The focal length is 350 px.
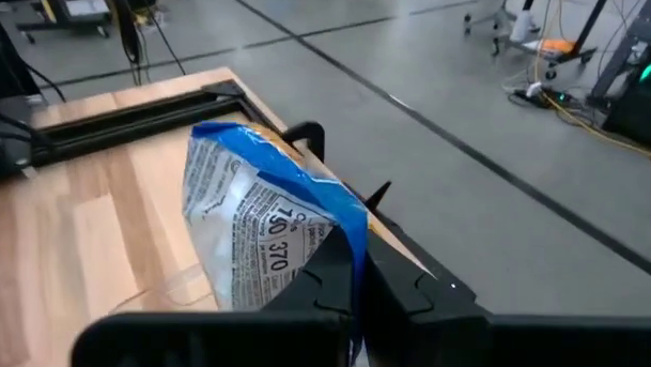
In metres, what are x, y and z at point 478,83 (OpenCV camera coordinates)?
(1.130, -0.735, 2.563)

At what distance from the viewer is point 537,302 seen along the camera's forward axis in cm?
127.4

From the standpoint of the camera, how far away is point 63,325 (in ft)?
1.049

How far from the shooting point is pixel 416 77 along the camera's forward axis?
2613 mm

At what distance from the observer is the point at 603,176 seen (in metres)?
1.823

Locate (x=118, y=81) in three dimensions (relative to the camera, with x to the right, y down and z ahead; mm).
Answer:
(-1475, -722, 2432)

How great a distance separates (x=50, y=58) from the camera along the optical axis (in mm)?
2689

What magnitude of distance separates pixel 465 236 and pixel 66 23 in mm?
3520

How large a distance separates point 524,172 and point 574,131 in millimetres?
638

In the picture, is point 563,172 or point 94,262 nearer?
point 94,262

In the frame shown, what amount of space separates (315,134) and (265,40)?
9.466 feet

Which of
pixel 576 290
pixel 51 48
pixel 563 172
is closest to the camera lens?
pixel 576 290

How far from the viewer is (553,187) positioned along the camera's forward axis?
1.747 metres

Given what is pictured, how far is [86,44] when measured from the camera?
2.906 m

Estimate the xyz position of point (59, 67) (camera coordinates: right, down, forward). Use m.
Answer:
(-2.009, -0.871, 2.569)

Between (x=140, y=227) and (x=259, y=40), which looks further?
(x=259, y=40)

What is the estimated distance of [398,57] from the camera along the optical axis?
289.3 centimetres

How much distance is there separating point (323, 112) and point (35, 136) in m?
1.808

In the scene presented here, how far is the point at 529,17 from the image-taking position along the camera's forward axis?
2.864 meters

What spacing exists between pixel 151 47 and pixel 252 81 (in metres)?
1.107

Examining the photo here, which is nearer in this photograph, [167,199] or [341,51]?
[167,199]

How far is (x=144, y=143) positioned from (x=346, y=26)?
10.833 ft

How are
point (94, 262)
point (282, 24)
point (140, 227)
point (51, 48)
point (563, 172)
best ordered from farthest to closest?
point (282, 24) → point (51, 48) → point (563, 172) → point (140, 227) → point (94, 262)
